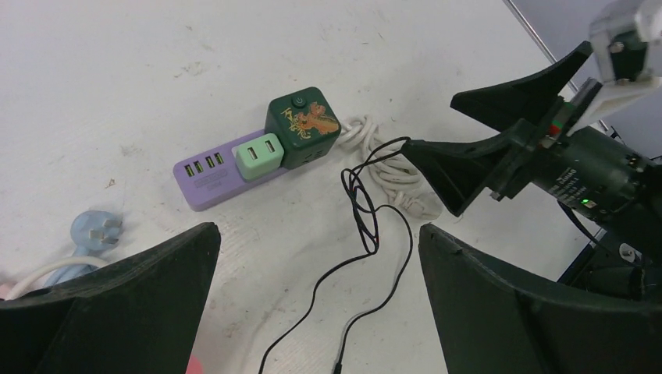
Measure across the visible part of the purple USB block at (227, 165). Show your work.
Actual size ≈ 5.3 cm
Edges: (218, 146), (240, 193)
Size in the image = √((240 − 218)² + (193 − 146)²) = 52 px
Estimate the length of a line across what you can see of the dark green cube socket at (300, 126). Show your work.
Actual size ≈ 5.8 cm
Edges: (278, 137), (332, 112)
Size in the image = √((332 − 278)² + (137 − 112)²) = 60 px
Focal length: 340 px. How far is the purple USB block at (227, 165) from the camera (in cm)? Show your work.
Depth = focal length × actual size ÷ size in the image = 340 × 5.3 ÷ 52 = 34.7 cm
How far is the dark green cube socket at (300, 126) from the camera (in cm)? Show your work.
Depth = focal length × actual size ÷ size in the image = 340 × 5.8 ÷ 60 = 32.9 cm
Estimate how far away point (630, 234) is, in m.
0.234
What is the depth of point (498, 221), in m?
0.461
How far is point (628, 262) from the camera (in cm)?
47.6
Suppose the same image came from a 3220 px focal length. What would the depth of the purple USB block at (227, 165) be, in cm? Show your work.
Depth = focal length × actual size ÷ size in the image = 3220 × 5.3 ÷ 52 = 328.2 cm
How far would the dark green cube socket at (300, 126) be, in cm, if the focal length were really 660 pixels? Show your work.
Depth = focal length × actual size ÷ size in the image = 660 × 5.8 ÷ 60 = 63.8 cm
